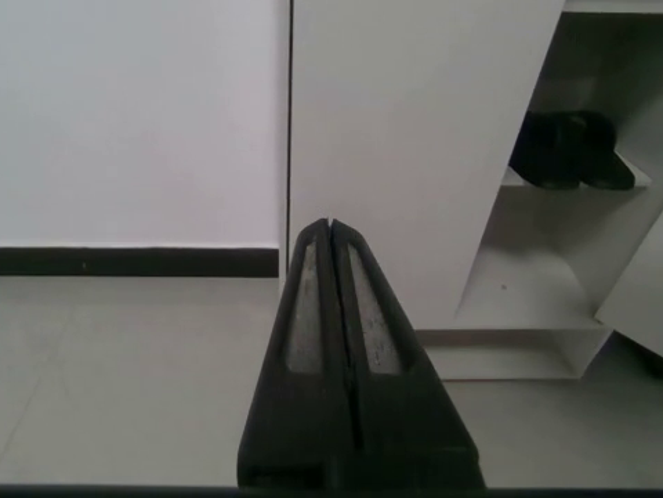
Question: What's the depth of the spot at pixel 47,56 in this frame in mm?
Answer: 667

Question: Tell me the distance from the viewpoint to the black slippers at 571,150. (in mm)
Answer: 686

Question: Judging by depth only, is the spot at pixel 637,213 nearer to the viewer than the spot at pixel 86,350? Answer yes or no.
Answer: yes

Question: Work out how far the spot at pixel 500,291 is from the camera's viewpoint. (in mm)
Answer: 793

